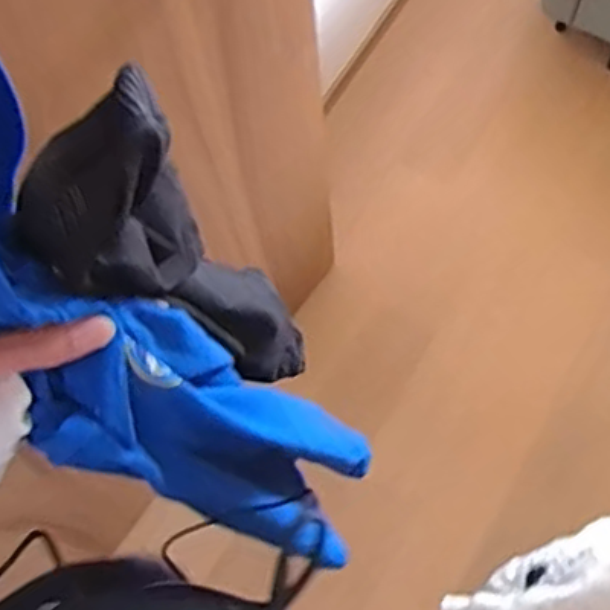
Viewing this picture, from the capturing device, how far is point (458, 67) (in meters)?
1.82

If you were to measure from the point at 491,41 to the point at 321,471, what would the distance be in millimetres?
1018

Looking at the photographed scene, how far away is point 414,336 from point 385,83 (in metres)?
0.57

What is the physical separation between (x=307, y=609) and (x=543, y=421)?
52.1 cm

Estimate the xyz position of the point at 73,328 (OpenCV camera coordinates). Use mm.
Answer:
(-116, 12, 438)

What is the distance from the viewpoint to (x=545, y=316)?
5.309ft

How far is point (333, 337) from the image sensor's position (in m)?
1.60

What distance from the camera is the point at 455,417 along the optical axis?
152.6cm

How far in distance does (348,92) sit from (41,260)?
57.37 inches

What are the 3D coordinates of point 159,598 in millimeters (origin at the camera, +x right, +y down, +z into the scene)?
(-86, 174, 515)

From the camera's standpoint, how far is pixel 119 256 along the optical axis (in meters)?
0.43

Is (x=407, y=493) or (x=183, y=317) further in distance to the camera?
(x=407, y=493)

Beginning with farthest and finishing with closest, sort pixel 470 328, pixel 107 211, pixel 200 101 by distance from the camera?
pixel 470 328 > pixel 200 101 > pixel 107 211

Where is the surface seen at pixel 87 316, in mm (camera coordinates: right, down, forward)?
(-110, 6, 439)

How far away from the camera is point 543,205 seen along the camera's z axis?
1726 mm

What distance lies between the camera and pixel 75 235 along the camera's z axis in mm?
409

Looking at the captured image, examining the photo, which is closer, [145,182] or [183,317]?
[145,182]

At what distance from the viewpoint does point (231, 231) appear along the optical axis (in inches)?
44.97

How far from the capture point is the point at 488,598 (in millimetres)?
402

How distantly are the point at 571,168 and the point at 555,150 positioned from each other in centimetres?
5.1

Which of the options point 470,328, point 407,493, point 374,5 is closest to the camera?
point 407,493

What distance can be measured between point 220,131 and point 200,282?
0.53 metres

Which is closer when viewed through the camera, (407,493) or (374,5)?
(407,493)
